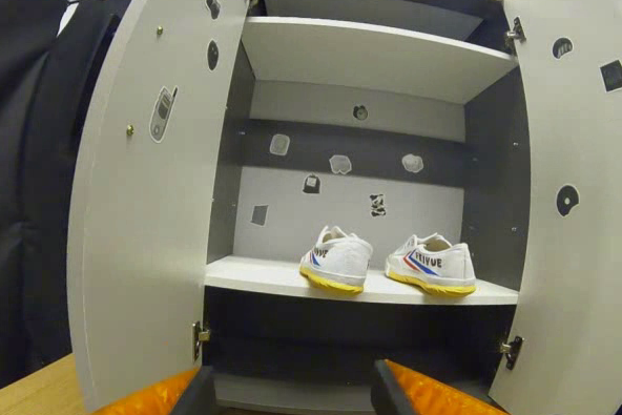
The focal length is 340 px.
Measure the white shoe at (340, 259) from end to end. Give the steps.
Actual span: about 7.7 cm
Opposite edges: (309, 251), (367, 267)
Span in pixels = sqrt((367 - 309)^2 + (267 - 251)^2) = 60 px
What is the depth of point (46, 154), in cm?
76.5
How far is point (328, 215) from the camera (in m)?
0.721
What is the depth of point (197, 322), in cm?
41.3
